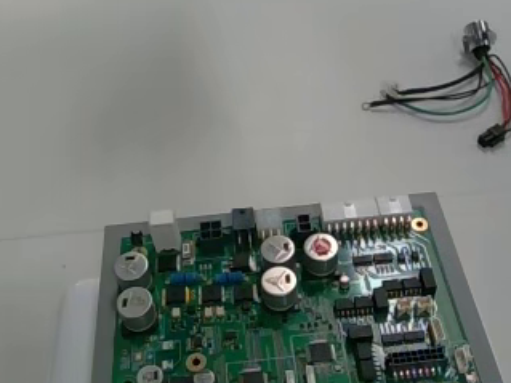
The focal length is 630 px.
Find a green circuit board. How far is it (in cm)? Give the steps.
Pixel: (350, 374)
Edges: (112, 364), (461, 331)
Size in the image = √((461 - 112)² + (364 - 331)²) = 351 px
Real size ≈ 17.0 cm
Distance = focal length · real size / size in the image = 630 · 17.0 / 351 = 30.5 cm
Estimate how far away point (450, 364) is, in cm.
29.3
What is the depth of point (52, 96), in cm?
68.6
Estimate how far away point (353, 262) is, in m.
0.333
